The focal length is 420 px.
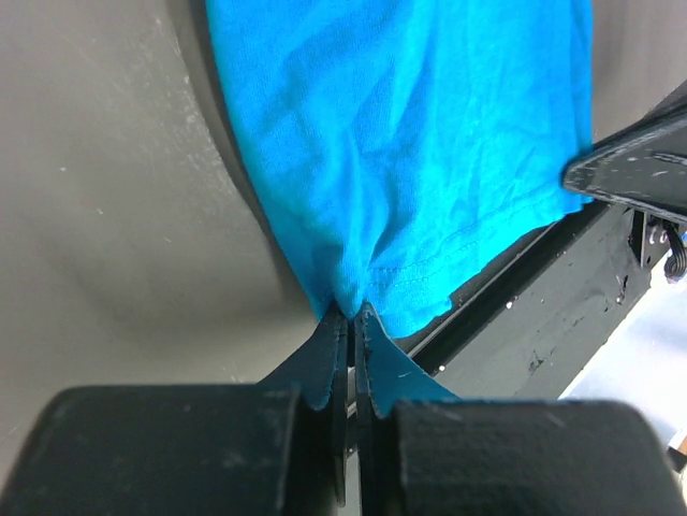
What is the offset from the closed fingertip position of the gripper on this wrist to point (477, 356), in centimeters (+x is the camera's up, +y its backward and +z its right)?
(-3.3, -7.3, 6.7)

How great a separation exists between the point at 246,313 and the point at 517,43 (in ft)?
0.46

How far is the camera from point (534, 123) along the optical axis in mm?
172

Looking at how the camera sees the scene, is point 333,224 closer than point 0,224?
No

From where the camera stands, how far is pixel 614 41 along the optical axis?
20.8 centimetres

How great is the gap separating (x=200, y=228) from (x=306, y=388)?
2.39 inches

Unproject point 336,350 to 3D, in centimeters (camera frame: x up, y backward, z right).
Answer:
(-2.1, -9.7, -0.3)

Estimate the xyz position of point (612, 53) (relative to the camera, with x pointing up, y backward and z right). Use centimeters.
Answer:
(10.4, -21.0, 13.4)

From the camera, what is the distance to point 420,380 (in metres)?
0.08

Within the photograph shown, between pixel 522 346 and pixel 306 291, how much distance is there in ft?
0.54

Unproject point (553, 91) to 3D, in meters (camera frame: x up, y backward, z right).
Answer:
(0.070, -0.173, 0.085)

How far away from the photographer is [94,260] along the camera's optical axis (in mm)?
102

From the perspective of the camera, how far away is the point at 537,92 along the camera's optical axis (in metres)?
0.17

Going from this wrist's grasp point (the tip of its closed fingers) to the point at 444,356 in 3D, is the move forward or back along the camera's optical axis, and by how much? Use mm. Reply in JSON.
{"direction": "forward", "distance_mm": 62}

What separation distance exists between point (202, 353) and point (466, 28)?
5.37 inches

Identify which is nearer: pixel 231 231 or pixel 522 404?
pixel 522 404

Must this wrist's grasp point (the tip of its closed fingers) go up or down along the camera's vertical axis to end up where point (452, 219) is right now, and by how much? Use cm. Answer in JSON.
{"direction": "up", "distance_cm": 3.4}

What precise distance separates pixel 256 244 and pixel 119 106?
0.05m

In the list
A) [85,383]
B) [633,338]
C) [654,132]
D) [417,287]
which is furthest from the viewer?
[633,338]

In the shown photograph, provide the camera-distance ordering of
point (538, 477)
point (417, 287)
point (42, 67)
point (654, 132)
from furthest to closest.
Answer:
1. point (654, 132)
2. point (417, 287)
3. point (42, 67)
4. point (538, 477)

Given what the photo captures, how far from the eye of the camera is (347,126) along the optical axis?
4.86 inches

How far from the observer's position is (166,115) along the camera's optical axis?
4.00 inches

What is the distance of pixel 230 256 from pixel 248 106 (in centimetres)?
4.2

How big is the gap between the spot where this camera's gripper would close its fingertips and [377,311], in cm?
0.9

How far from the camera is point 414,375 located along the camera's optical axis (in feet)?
0.27

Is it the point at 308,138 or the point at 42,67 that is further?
the point at 308,138

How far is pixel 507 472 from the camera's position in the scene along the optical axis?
0.098ft
